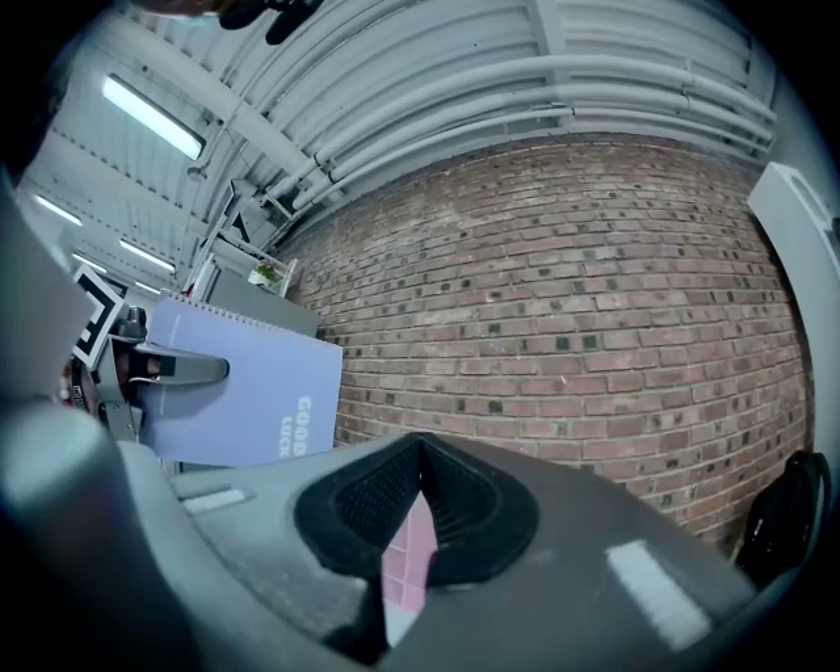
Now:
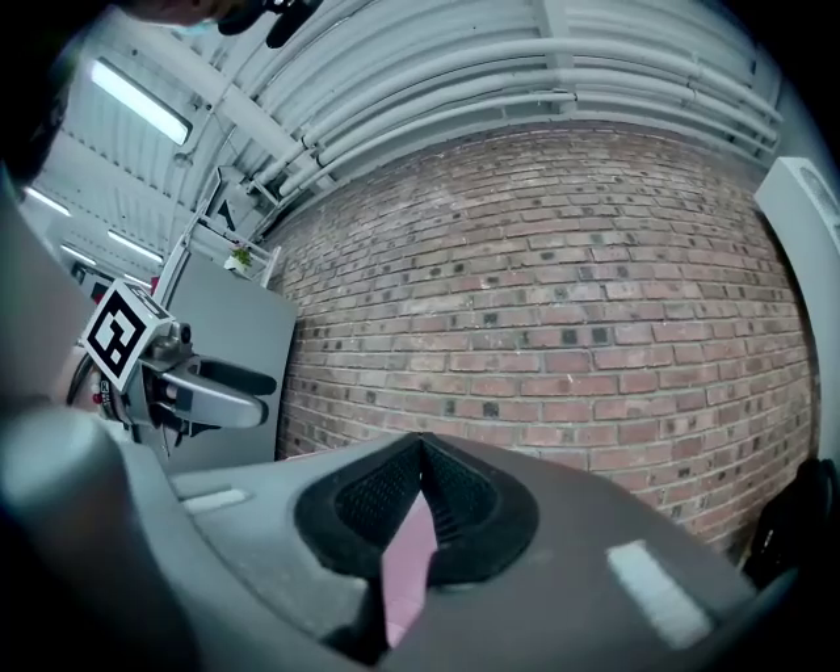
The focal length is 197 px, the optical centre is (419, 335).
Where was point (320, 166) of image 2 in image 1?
[332, 181]
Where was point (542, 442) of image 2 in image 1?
[540, 435]
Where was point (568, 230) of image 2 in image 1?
[564, 247]
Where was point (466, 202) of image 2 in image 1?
[472, 221]
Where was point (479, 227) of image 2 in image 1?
[484, 246]
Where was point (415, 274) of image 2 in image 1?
[427, 289]
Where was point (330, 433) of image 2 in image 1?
[351, 432]
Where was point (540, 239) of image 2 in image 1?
[537, 256]
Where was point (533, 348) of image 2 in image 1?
[531, 354]
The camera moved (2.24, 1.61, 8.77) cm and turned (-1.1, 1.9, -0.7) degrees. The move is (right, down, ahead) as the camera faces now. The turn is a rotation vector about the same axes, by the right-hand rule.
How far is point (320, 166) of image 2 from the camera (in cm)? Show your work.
In image 1: (332, 181)
Lens distortion: too large to triangulate
Depth by eye ≈ 99.5 cm
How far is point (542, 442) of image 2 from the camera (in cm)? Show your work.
In image 1: (540, 435)
Lens distortion: too large to triangulate
Depth by eye ≈ 38.4 cm
